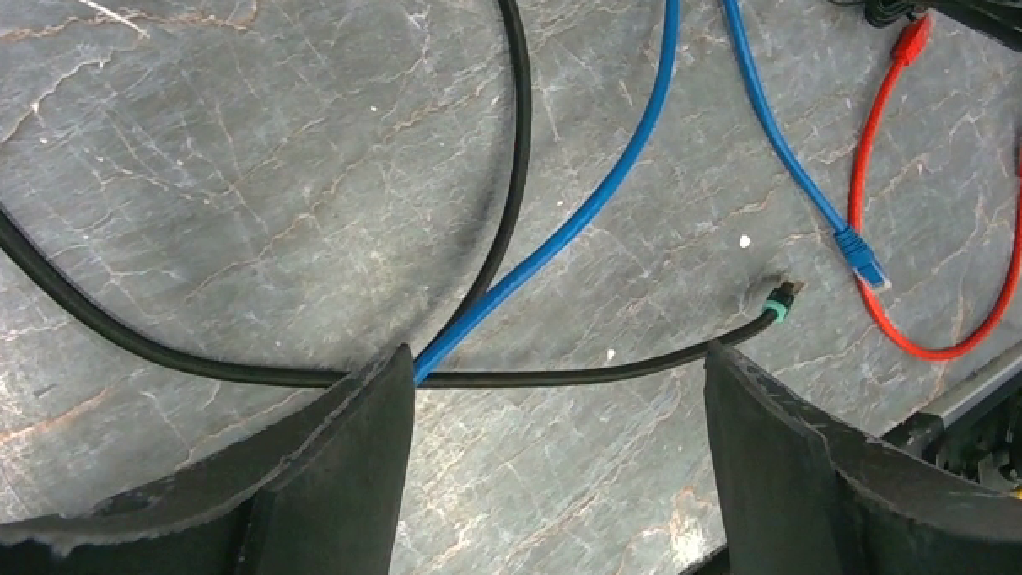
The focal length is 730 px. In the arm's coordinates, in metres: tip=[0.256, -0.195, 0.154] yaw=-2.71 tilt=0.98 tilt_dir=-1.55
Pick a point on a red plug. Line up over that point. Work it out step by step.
Red plug: pixel (913, 37)
Spot straight below the gripper: (363, 314)
Gap right in the picture ≈ 0.320 m
Gap up in the picture ≈ 0.152 m
Picture right, in the arm's axes = (cos(yaw), sin(yaw)) = (cos(-2.71), sin(-2.71)) = (-0.908, -0.418)
Picture up, in the arm's axes = (-sin(yaw), cos(yaw)) = (0.418, -0.908)
Move = gap right · picture right + gap up · picture up = 0.320 · (-0.908, -0.418) + 0.152 · (0.418, -0.908) = (-0.227, -0.272) m
New position = tip + move = (0.256, -0.195) + (-0.227, -0.272) = (0.029, -0.467) m
Distance to move = √((-0.227)² + (-0.272)²) = 0.354 m
Lined up before the move (within 0.02 m)? 0.354 ≥ 0.02, so no
